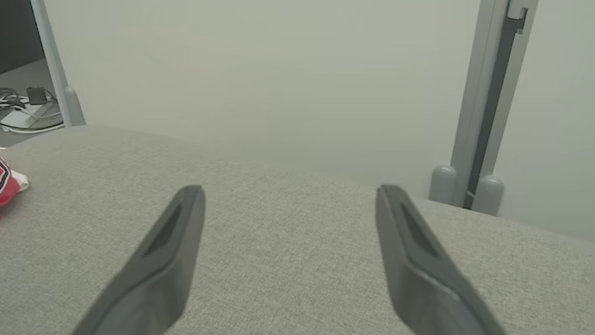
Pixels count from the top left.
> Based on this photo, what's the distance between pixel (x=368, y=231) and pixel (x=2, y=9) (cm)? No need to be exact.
approx. 236 centimeters
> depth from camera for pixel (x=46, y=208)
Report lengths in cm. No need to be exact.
approx. 41 centimeters
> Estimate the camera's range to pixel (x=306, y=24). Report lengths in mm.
approx. 728 millimeters
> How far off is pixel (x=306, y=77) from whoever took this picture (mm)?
approx. 777 millimeters
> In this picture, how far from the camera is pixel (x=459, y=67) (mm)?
approx. 647 millimeters
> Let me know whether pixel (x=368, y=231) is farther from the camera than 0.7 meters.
no
